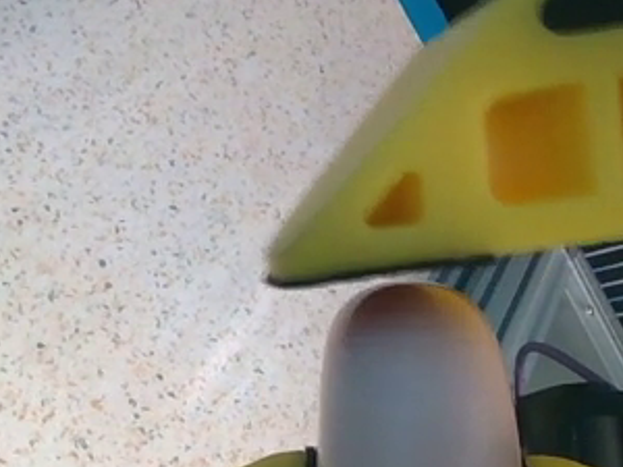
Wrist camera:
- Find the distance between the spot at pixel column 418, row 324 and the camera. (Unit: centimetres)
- About 8.1 centimetres.
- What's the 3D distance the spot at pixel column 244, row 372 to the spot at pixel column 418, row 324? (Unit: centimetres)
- ~34.1 centimetres
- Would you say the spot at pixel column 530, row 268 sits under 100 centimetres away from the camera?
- yep
